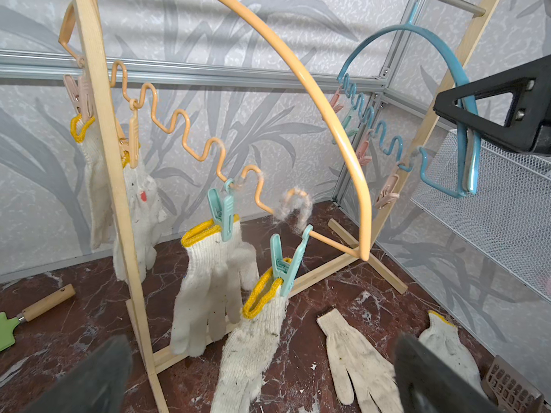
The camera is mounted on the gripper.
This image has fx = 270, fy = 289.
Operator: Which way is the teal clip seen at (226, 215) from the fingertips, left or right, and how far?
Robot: Left 3.4cm
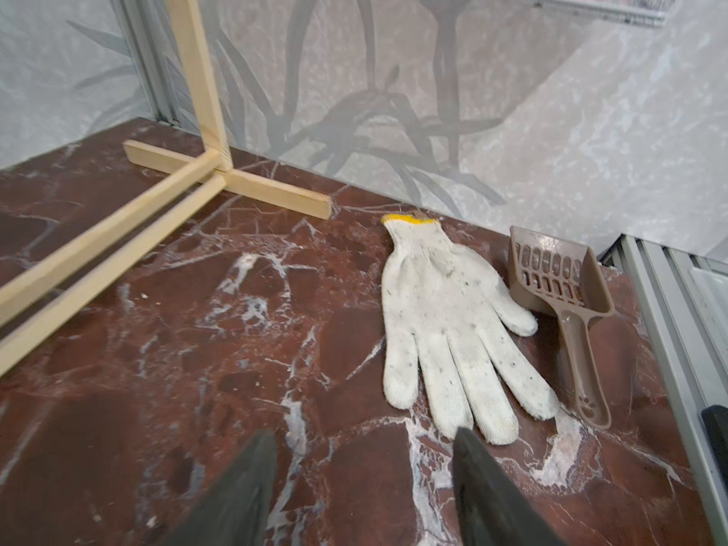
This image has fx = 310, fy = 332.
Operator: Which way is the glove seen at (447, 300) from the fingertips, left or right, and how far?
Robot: Right 7.8cm
